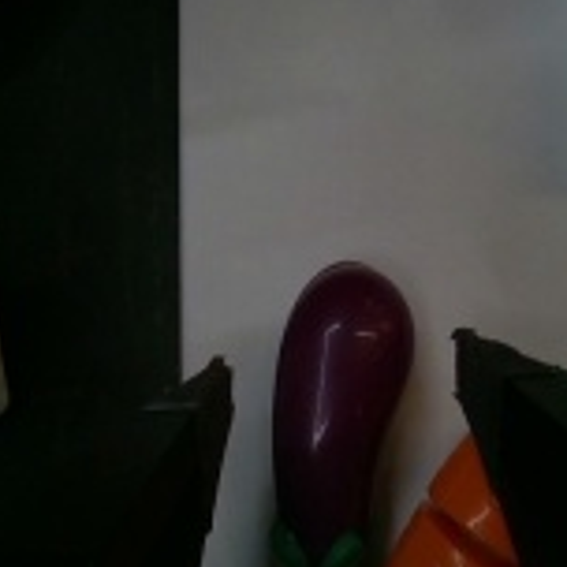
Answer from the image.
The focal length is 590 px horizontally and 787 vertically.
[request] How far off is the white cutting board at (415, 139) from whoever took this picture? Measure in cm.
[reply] The camera is 20.3 centimeters from the white cutting board at (415, 139).
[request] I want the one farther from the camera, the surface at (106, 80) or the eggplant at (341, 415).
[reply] The surface at (106, 80) is deeper.
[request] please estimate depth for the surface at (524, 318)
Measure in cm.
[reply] About 18.2 centimeters from the camera.
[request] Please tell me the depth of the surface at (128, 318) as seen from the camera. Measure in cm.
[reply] The camera is 20.4 centimeters from the surface at (128, 318).
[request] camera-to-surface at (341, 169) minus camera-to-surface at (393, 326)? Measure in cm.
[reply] Something like 4.1 centimeters.
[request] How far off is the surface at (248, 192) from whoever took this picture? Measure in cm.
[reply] The surface at (248, 192) sits about 20.8 centimeters away.
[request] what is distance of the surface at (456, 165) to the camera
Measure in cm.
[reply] I'd estimate 19.8 centimeters.
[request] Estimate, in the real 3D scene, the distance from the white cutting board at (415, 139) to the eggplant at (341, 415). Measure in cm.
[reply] My estimate is 8.5 centimeters.
